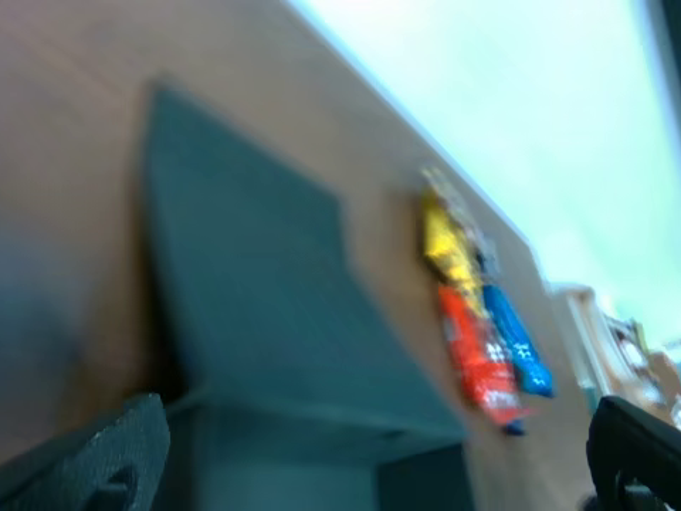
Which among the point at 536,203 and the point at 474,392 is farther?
the point at 536,203

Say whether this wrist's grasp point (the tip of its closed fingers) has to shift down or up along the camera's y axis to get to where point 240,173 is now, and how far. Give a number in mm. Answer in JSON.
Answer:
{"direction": "up", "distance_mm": 96}

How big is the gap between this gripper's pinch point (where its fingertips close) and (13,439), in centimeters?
16.5

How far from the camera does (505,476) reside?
49.3cm

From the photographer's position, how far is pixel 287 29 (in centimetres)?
53.8

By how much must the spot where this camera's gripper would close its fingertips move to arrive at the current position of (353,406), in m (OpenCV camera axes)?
(0.001, 0.045, 0.145)

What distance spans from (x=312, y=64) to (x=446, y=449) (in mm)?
445

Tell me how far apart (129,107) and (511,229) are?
0.895 metres

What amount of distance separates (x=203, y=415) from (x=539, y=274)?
1.058 metres

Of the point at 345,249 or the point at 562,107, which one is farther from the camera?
the point at 562,107

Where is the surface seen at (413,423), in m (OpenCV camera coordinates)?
(0.043, 0.099, 0.269)

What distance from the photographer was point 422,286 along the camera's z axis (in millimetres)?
532

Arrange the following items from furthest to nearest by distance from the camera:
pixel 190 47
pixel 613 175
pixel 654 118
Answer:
pixel 613 175, pixel 654 118, pixel 190 47

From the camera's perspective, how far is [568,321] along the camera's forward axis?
1.110 meters

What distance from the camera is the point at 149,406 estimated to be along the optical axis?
0.095 metres

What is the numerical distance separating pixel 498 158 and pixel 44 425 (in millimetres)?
856

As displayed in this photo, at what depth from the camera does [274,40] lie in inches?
19.68

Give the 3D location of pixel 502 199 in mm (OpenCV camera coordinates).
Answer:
(359, -124, 993)

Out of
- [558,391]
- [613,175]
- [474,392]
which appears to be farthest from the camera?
[613,175]

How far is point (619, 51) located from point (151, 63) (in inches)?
29.79

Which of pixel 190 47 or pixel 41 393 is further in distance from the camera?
pixel 190 47

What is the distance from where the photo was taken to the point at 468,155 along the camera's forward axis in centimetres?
86.9

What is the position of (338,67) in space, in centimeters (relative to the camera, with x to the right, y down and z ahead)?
(-0.2, -25.0, 61.3)

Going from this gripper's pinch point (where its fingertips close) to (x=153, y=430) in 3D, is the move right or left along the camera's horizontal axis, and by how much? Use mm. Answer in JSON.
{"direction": "left", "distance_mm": 44}

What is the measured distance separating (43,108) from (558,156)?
90.1 cm

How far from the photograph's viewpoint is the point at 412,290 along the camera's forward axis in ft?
1.661

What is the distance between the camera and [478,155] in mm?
874
